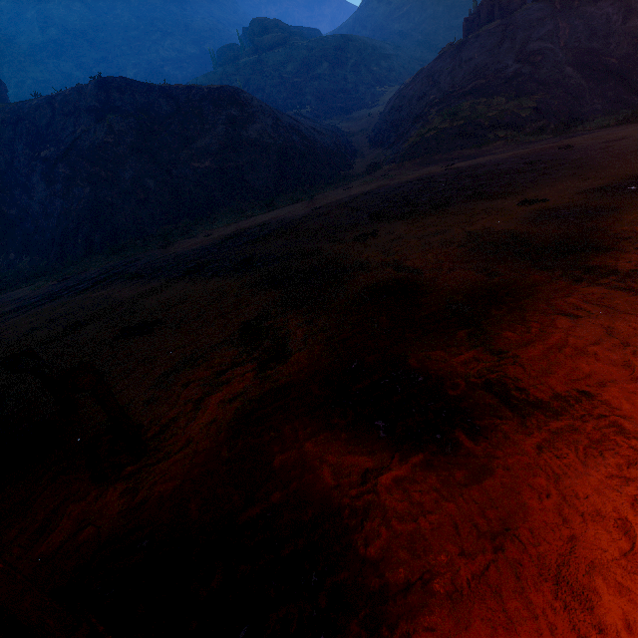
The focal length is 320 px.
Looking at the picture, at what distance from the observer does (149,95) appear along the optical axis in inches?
1077

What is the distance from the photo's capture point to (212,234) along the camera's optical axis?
1634 centimetres

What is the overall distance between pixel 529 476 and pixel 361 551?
1092 millimetres

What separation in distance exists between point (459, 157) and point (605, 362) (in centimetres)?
1954

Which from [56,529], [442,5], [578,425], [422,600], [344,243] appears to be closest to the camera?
[422,600]

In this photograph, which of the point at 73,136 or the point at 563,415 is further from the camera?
the point at 73,136

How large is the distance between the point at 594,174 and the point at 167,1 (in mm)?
110513

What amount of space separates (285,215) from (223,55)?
66961mm

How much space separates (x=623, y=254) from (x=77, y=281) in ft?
56.0

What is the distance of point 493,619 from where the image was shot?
55.8 inches

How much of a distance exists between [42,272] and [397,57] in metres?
64.2

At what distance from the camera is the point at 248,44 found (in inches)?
2290

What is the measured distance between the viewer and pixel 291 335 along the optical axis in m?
4.30

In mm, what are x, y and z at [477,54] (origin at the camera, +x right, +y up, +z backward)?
(12251, 20522, -24734)

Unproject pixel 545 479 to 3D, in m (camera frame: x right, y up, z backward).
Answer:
(1.33, -0.94, -1.87)

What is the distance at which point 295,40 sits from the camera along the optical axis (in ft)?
181

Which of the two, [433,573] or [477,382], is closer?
[433,573]

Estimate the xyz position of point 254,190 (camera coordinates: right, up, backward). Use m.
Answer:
(-4.81, 9.57, -23.84)

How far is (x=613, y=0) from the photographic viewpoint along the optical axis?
2022 centimetres

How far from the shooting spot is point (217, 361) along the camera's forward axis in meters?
4.14

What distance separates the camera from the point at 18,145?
2714 cm

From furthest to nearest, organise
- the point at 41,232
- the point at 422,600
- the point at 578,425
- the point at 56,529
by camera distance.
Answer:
the point at 41,232, the point at 56,529, the point at 578,425, the point at 422,600

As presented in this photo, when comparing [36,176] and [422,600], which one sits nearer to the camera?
[422,600]
